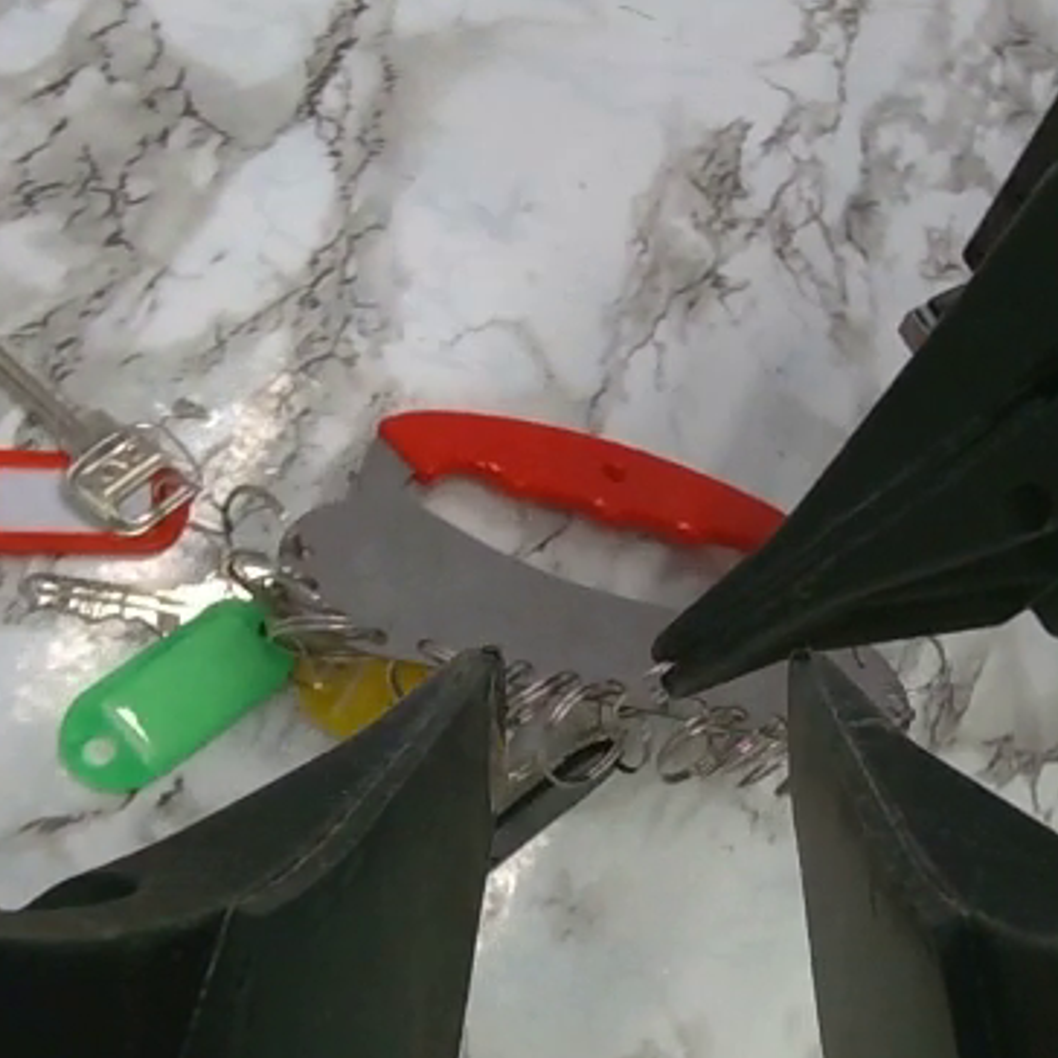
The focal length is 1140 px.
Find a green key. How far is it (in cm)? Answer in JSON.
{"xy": [196, 681], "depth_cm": 23.1}
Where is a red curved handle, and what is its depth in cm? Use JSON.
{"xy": [544, 463], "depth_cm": 28.2}
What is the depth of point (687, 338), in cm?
33.1
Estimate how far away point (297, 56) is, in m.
0.29
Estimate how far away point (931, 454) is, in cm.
19.6
